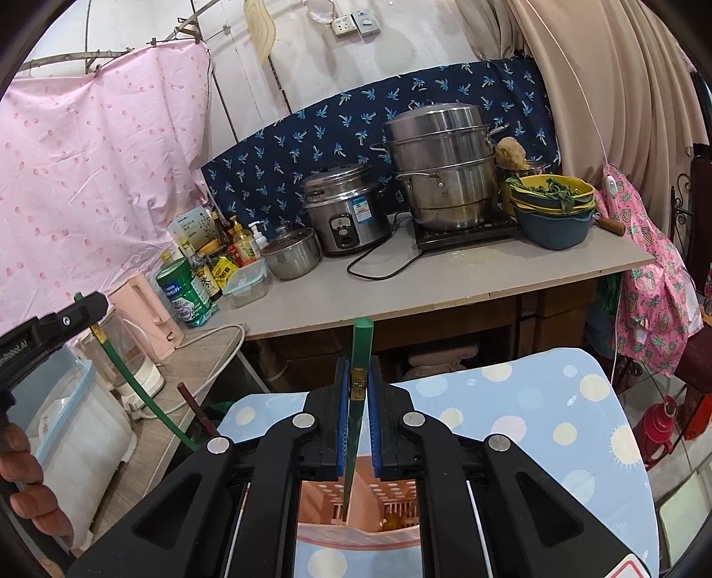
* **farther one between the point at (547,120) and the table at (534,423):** the point at (547,120)
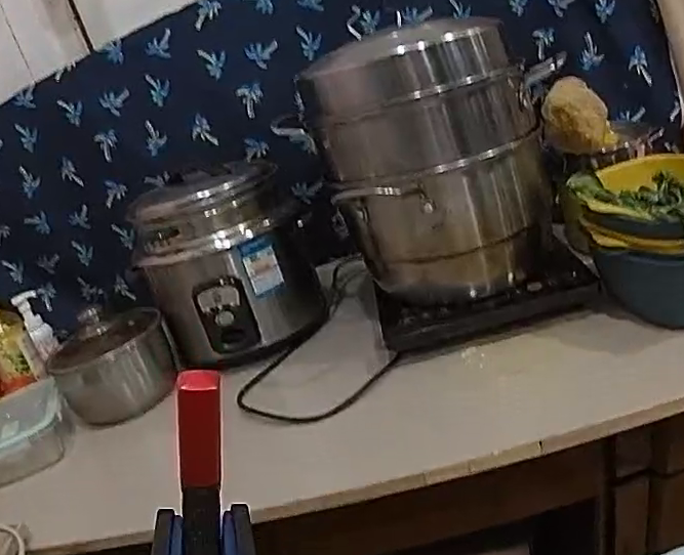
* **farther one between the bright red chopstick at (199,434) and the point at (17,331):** the point at (17,331)
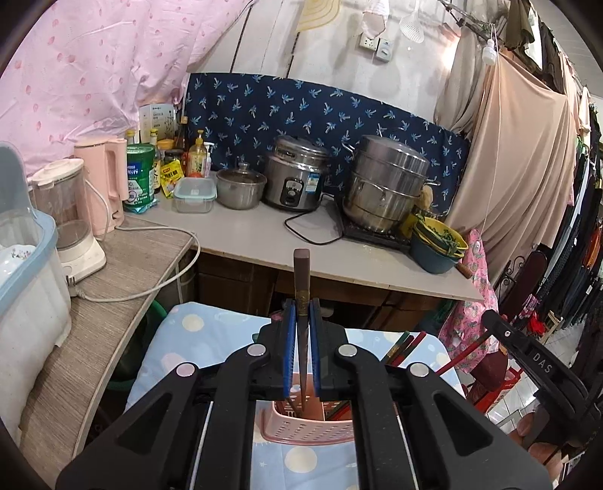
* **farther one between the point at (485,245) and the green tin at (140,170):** the point at (485,245)
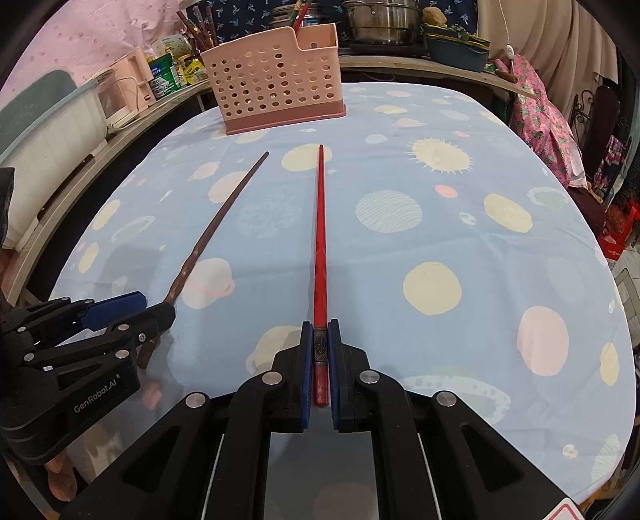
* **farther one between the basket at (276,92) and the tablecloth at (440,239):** the basket
